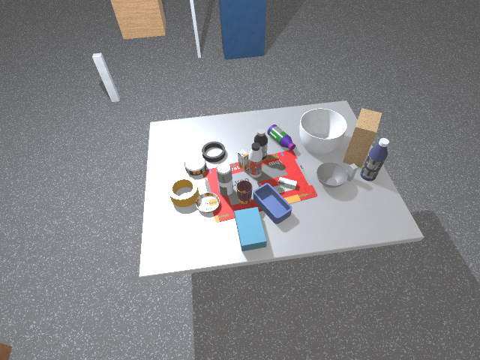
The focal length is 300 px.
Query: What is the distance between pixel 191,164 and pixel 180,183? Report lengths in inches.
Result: About 4 inches.
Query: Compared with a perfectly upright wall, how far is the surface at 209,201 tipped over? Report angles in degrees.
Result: About 90°.
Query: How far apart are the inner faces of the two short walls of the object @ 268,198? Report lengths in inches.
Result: About 5 inches.
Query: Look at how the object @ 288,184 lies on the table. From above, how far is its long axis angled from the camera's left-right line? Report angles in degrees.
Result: About 20°.
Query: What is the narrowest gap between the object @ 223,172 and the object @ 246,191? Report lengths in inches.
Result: About 1 inch.
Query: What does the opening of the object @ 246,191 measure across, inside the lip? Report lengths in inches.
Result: About 2 inches.
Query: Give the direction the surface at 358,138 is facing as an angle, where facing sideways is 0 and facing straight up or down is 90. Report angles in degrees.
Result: About 0°.
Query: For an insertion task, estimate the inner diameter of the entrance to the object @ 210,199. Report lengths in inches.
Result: About 3 inches.
